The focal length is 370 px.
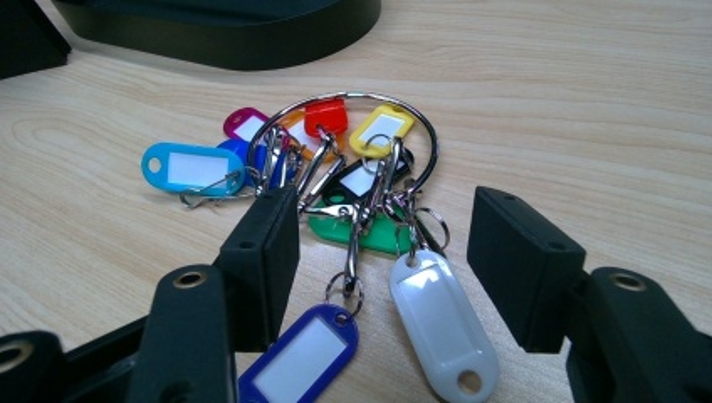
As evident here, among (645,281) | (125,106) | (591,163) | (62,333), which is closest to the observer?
(645,281)

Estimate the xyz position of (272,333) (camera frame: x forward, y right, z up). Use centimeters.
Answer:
(7.4, -1.7, -2.7)

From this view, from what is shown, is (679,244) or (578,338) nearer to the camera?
(578,338)

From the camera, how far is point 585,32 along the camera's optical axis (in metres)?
0.23

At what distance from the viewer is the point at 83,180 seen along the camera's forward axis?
7.38 inches

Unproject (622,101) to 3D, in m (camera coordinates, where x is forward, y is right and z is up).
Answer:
(0.182, 0.134, 0.050)

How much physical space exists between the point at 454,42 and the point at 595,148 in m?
0.11

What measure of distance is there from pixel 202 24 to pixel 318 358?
206 mm

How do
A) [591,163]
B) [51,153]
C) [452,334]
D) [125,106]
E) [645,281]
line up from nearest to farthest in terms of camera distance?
1. [645,281]
2. [452,334]
3. [591,163]
4. [51,153]
5. [125,106]

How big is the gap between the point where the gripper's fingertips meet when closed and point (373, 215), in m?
0.03

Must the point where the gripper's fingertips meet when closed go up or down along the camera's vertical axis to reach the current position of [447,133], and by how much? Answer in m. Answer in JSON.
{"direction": "up", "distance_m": 0.040}

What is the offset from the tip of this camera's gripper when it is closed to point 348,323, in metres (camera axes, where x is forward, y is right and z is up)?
(0.010, -0.011, -0.034)

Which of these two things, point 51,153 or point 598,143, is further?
point 51,153

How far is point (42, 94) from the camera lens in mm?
247

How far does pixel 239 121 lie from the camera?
0.20 metres

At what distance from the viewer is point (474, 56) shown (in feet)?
0.72

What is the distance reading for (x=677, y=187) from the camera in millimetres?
147

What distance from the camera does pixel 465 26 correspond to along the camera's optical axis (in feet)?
0.80

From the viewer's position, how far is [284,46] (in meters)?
0.22

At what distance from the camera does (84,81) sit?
0.25 meters

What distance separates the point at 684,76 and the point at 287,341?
0.23 meters

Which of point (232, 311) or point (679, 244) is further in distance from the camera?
point (679, 244)

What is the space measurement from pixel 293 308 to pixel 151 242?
0.07 meters

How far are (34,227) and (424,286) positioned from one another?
18.2 centimetres

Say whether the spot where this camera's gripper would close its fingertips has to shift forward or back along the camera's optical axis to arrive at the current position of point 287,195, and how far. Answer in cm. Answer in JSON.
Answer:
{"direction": "back", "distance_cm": 1.7}

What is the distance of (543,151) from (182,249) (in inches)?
6.50

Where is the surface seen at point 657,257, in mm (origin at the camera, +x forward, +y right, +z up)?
(130, 108, -20)
